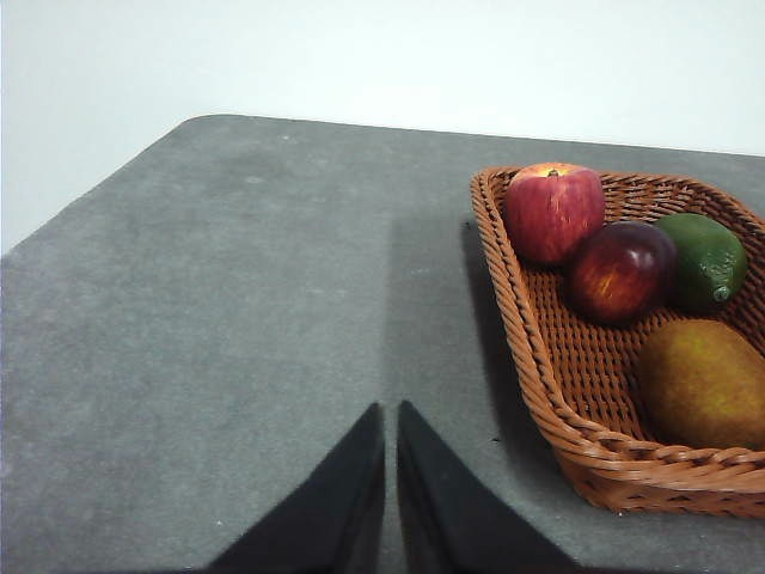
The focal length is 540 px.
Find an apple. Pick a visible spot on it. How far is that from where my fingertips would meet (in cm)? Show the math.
Where the fingertips would meet: at (395, 417), depth ≈ 12.3 cm
Apple: at (554, 200), depth ≈ 36.1 cm
Forward = object depth − fingertip depth = 36.1 − 12.3 = 23.8 cm
Right of the fingertips ≈ 10.7 cm
Down from the fingertips ≈ -8.8 cm
Distance = √(forward² + right² + down²) = √(23.8² + 10.7² + (-8.8)²) = 27.5 cm
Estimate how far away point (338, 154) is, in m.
0.617
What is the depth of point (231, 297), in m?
0.365
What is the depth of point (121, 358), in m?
0.307
